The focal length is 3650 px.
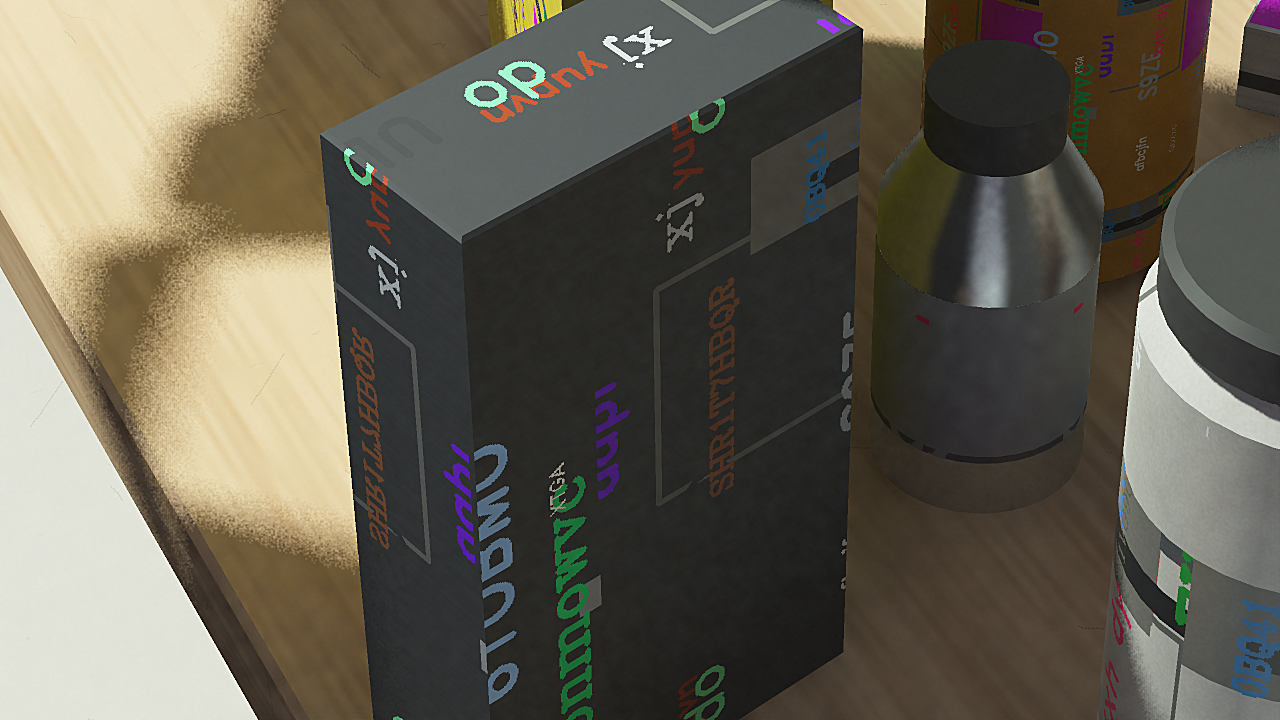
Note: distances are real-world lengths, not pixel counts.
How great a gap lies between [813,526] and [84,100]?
27.2 centimetres

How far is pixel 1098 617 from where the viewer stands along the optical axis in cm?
77.9

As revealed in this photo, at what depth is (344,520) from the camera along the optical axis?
2.642ft

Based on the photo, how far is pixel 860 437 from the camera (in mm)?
823

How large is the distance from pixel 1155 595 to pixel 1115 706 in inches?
1.57

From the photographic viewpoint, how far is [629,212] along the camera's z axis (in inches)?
25.43

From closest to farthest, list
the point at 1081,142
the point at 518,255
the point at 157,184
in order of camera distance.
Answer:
the point at 518,255 → the point at 1081,142 → the point at 157,184

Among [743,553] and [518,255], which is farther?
[743,553]

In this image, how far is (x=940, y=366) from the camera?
779mm

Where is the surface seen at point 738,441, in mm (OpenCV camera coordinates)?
(19, 16, 705)

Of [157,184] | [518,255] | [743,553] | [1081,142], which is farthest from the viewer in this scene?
[157,184]

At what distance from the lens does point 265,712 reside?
0.789 metres

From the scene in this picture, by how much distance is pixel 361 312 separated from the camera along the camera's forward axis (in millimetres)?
662

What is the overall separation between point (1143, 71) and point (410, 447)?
226 millimetres

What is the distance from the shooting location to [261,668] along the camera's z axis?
779 millimetres

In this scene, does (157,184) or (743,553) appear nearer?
(743,553)

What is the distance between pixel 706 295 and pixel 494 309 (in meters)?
0.054

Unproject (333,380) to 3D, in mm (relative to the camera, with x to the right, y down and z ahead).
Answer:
(-71, 5, 840)

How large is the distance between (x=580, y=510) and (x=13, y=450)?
4.371 feet

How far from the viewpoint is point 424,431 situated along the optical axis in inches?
26.13

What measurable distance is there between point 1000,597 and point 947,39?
0.429 feet

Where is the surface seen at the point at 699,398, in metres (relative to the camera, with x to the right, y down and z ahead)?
(0.011, 0.007, 0.689)

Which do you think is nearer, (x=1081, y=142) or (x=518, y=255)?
(x=518, y=255)
